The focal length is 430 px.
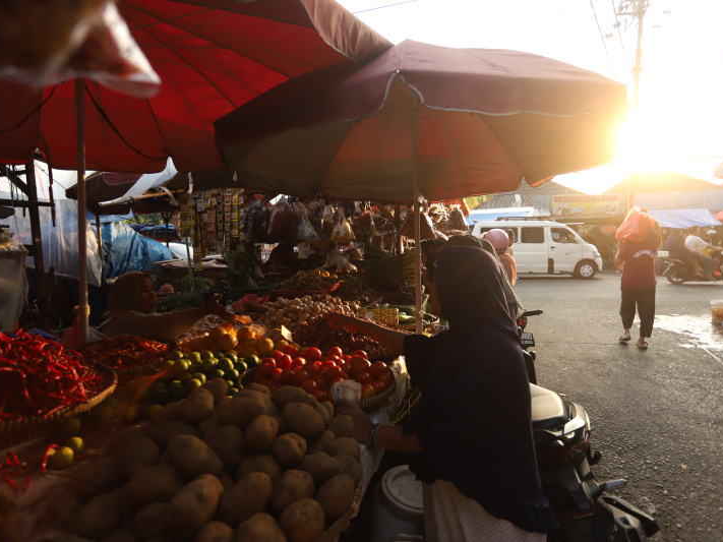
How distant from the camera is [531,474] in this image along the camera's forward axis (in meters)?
1.76

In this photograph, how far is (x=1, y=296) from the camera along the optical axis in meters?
5.60

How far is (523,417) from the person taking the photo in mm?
1760

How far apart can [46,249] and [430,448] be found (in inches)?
393

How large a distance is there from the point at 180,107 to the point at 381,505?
349 centimetres

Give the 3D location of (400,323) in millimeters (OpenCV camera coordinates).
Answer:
(464, 627, 5134)

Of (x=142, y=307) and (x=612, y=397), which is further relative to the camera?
(x=612, y=397)

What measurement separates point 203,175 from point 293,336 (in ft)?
12.7

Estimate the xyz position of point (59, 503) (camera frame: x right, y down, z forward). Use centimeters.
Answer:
(-88, 68, 130)

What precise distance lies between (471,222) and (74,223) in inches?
870

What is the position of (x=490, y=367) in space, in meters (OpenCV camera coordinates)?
(0.53, 0.40, 1.77)

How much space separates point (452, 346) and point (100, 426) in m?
1.67

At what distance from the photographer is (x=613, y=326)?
28.4 feet

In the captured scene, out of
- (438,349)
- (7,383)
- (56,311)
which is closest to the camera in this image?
(7,383)

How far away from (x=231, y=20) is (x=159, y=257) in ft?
44.9

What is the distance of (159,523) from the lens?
47.2 inches

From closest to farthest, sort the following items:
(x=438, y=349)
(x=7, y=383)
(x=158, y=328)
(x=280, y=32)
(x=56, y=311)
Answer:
(x=7, y=383)
(x=438, y=349)
(x=280, y=32)
(x=158, y=328)
(x=56, y=311)

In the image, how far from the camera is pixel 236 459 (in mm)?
1473

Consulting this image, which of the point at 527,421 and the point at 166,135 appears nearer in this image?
the point at 527,421

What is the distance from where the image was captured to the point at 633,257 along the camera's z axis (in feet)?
22.8

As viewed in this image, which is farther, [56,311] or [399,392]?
[56,311]

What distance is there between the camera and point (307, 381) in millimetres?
2479

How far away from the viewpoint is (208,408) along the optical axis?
1656 millimetres
